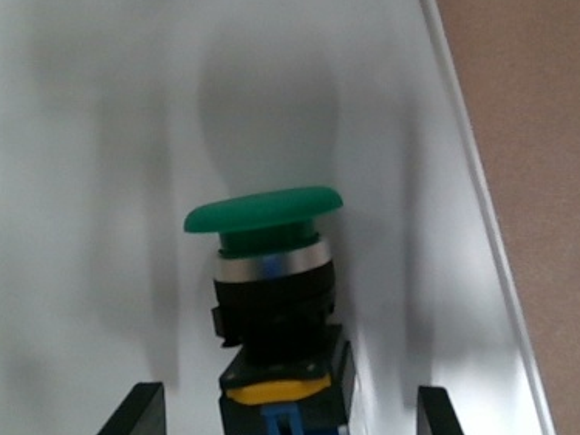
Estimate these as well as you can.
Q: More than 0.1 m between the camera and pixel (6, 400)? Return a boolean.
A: true
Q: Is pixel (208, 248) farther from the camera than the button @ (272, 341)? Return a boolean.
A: true
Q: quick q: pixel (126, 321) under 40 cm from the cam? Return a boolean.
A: true
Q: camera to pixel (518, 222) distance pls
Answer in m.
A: The camera is 0.227 m from pixel (518, 222).
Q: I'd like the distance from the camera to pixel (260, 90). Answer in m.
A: Its depth is about 0.165 m.
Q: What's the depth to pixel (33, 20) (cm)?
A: Approximately 17.4 cm.
